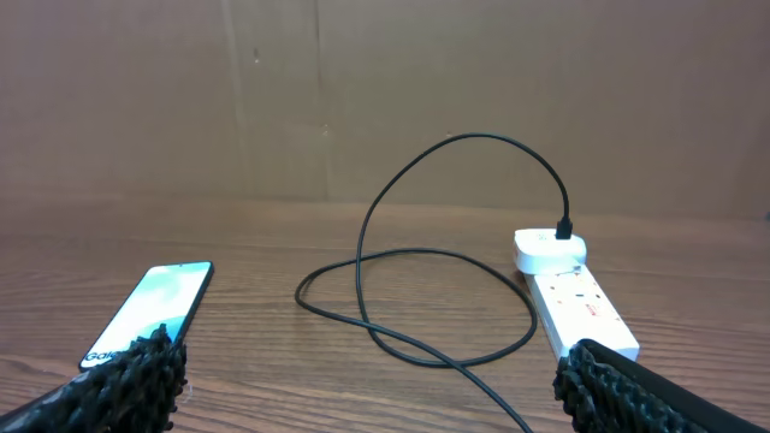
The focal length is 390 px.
The lateral correction needed for the phone is to the left.
In the pointing direction, the distance still to close between the jaws and the phone is 26.0 cm.
